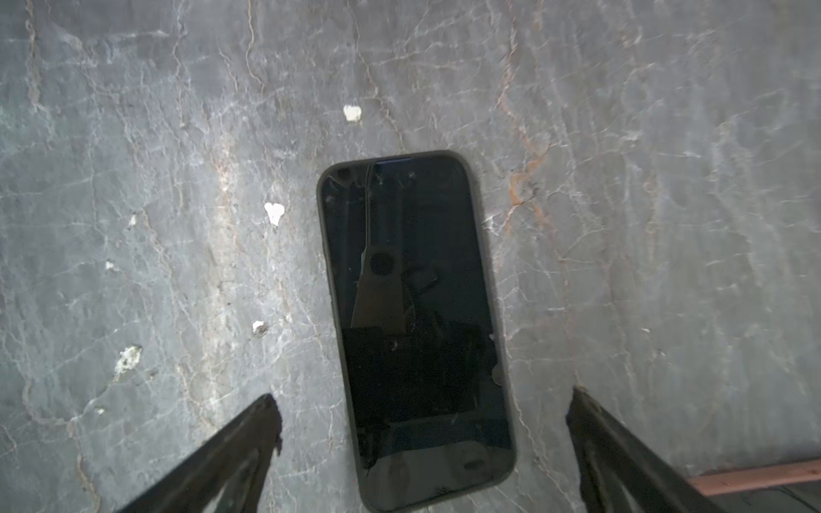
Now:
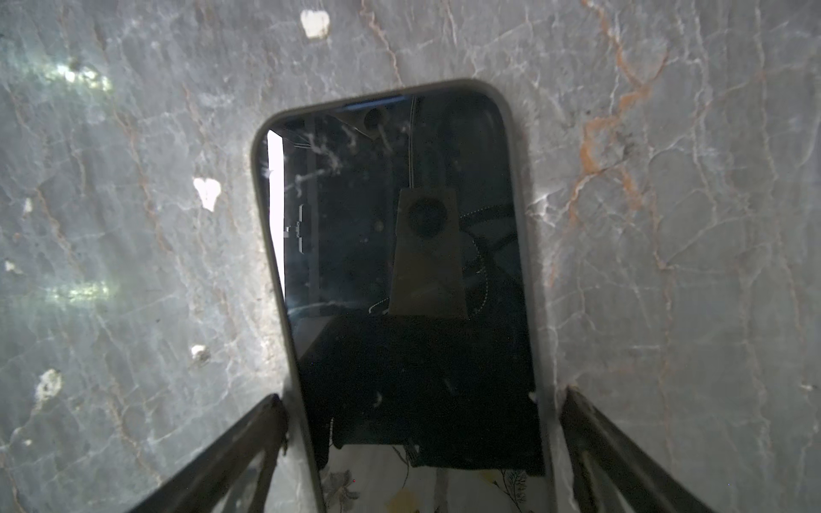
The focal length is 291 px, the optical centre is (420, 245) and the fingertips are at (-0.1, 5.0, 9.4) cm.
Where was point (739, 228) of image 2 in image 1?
[598, 236]
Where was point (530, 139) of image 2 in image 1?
[481, 184]
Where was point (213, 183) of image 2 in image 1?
[278, 206]
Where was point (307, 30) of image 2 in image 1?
[347, 116]
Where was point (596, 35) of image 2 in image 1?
[513, 129]
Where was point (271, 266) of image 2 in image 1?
[320, 261]
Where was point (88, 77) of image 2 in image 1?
[193, 136]
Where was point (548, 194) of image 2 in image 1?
[493, 216]
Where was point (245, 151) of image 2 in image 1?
[304, 186]
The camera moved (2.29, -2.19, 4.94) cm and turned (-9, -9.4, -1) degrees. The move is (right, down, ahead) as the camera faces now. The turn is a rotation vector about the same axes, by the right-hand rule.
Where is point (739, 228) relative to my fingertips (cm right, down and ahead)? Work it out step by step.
Same point in image 1: (598, 236)
Lens distortion: small
Corrected for the turn = (598, 236) rotated by (9, 9.4, 1) degrees = (676, 189)
Disparity in x = 676 - 739 = -63 px
Pixels from centre = 676 - 420 = 256 px
Depth = (focal length * move right - pixels from centre * move ahead) / disparity = (291 * 2.29 - 256 * 4.94) / (-63) = (666.39 - 1264.64) / (-63) = -598.25 / (-63) = 9.5 cm
Right of the camera = (x - centre x) * depth / focal length = (739 - 420) * 9.5 / 291 = 10.4 cm
Down from the camera = (y - centre y) * depth / focal length = (228 - 245) * 9.5 / 291 = -0.6 cm
From the fingertips = (right, down, depth) - fingertips = (10.4, -0.6, 9.5) - (-0.1, 5.0, 9.4) = (10.5, -5.6, 0.1) cm
Between the fingers? no
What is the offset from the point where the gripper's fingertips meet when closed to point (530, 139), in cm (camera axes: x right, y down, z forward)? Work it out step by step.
Same point in image 1: (481, 184)
Lens distortion: small
Corrected for the turn = (481, 184) rotated by (9, 9.4, 1) degrees = (539, 131)
Disparity in x = 539 - 530 = 9 px, too small to triangulate
Depth by eye ≈ 9.1 cm
Right of the camera ≈ 3.4 cm
Down from the camera ≈ -3.1 cm
From the fingertips = (right, down, depth) - fingertips = (3.4, -3.1, 9.1) - (-0.1, 5.0, 9.4) = (3.5, -8.1, -0.3) cm
Between the fingers? no
